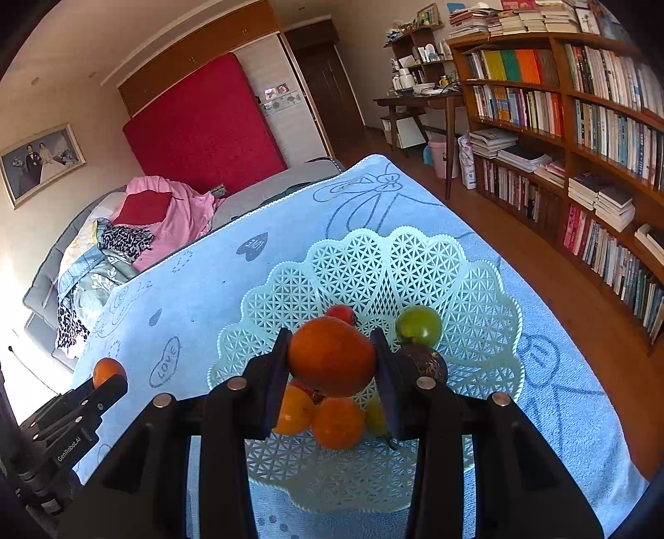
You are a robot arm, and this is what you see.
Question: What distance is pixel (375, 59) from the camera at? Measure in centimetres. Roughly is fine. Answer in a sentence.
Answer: From the lens, pixel (375, 59) is about 258 cm away.

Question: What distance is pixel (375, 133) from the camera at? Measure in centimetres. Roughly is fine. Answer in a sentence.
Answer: From the lens, pixel (375, 133) is about 394 cm away.

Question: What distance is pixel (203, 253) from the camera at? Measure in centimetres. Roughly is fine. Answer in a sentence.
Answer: From the lens, pixel (203, 253) is about 48 cm away.

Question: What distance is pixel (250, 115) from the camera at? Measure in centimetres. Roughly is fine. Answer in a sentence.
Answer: From the lens, pixel (250, 115) is about 247 cm away.

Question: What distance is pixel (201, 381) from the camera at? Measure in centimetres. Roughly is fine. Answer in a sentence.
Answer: From the lens, pixel (201, 381) is about 24 cm away.

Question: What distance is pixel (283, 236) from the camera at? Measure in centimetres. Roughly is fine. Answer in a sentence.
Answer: From the lens, pixel (283, 236) is about 39 cm away.

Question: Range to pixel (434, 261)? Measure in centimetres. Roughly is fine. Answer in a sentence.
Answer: Pixel (434, 261) is at a depth of 20 cm.

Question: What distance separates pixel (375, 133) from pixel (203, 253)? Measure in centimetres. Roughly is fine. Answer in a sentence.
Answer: The 3D distance between pixel (375, 133) and pixel (203, 253) comes to 433 cm.

